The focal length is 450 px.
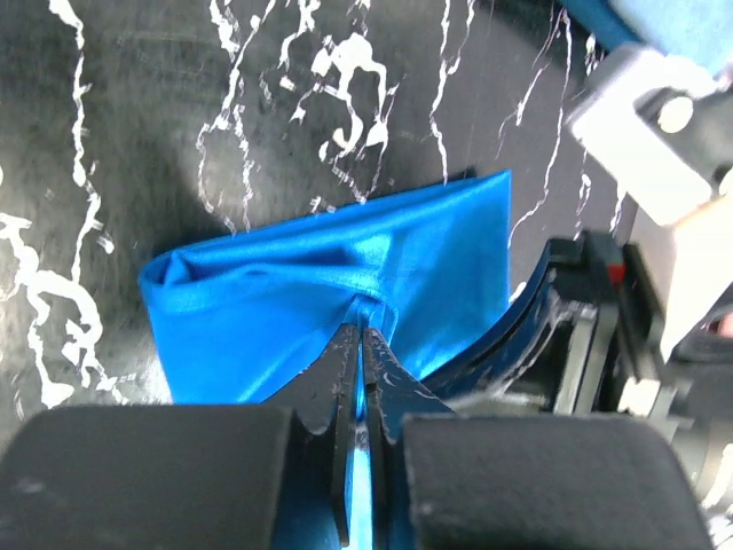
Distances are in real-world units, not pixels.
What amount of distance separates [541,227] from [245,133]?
16.3cm

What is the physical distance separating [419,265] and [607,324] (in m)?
0.093

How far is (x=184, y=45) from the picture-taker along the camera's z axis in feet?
0.452

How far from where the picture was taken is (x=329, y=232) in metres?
0.172

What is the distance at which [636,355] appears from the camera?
0.358ft

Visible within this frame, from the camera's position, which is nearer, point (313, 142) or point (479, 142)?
point (313, 142)

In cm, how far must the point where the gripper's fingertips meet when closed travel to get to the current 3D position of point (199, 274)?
6.1

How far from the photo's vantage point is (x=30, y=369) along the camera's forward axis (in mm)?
142

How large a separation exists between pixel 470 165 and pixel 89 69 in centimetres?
15.0

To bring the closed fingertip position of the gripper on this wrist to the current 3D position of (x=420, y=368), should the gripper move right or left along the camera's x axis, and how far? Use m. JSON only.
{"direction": "right", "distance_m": 0.027}

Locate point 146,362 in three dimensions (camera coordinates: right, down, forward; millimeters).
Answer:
(-80, 30, 159)

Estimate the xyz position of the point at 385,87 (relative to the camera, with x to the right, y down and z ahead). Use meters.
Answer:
(0.007, -0.075, 0.175)

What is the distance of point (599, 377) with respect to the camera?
4.83 inches

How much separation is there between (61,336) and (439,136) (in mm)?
161

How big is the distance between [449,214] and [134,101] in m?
0.128

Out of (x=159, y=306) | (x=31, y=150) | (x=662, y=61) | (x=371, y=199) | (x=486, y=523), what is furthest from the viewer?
(x=371, y=199)

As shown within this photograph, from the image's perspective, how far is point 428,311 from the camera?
8.20 inches

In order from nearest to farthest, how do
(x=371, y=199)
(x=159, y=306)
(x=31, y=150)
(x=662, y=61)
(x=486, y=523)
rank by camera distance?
(x=486, y=523) → (x=662, y=61) → (x=31, y=150) → (x=159, y=306) → (x=371, y=199)

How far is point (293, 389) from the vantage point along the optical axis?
90 mm

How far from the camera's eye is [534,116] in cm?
21.7

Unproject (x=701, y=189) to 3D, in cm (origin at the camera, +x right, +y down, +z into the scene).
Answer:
(7.6, -2.0, 10.1)

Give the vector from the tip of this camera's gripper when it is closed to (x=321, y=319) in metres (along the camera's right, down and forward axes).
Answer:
(-0.016, -0.004, 0.021)

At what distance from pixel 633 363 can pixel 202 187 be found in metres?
0.139

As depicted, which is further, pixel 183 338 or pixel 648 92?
pixel 183 338

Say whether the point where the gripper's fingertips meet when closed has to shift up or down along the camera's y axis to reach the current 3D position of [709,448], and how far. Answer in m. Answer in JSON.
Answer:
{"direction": "down", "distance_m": 0.026}

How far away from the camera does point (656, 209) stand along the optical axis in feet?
0.353

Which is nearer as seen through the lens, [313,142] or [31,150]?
[31,150]
